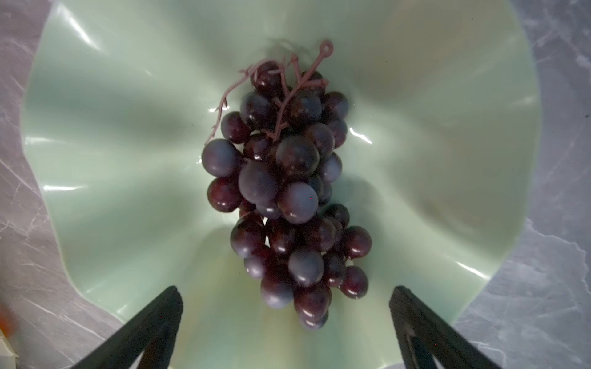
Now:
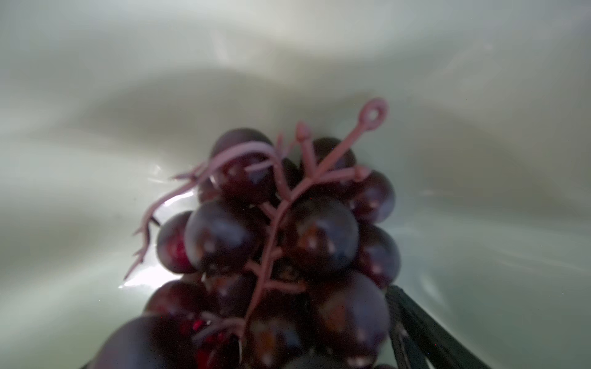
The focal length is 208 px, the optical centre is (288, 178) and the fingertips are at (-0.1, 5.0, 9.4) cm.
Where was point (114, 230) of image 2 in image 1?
[191, 133]
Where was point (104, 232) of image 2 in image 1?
[186, 133]
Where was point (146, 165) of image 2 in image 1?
[207, 92]
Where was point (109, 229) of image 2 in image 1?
[189, 132]
